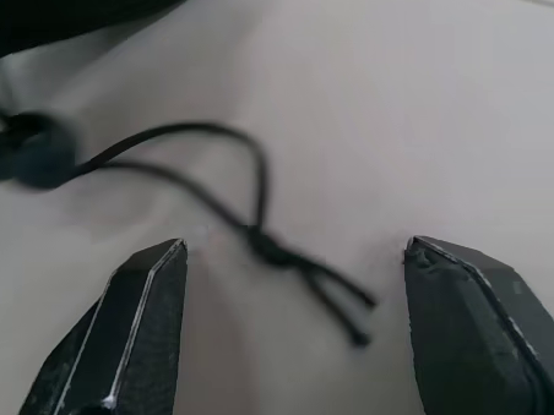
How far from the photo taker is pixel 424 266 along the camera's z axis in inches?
3.60

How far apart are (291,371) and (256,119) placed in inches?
2.62

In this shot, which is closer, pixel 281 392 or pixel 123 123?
pixel 281 392

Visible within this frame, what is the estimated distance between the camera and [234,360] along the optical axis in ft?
0.316

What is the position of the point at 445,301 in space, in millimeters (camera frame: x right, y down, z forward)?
(27, 15, 81)

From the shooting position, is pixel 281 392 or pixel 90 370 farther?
pixel 281 392

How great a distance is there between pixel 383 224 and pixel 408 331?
0.024m

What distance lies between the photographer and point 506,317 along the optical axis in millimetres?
68

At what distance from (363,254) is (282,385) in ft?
0.107

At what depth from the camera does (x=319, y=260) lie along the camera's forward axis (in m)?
0.107

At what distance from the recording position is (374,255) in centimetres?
10.6

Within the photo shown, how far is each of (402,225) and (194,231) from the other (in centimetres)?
4.8

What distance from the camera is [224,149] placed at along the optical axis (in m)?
0.126

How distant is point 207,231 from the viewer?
0.374 ft

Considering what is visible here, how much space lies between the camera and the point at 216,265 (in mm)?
109

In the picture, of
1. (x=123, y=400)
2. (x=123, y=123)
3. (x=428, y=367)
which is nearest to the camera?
(x=123, y=400)

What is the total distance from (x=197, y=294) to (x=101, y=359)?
43 mm

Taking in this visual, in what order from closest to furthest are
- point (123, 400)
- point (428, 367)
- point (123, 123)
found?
point (123, 400) < point (428, 367) < point (123, 123)

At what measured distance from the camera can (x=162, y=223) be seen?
0.116 m

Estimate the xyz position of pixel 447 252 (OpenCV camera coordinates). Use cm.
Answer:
(2.9, 0.8, 8.4)

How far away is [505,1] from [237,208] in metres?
0.106

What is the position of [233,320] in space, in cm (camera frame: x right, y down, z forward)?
(-0.9, 2.4, 10.1)

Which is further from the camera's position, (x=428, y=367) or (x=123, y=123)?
(x=123, y=123)
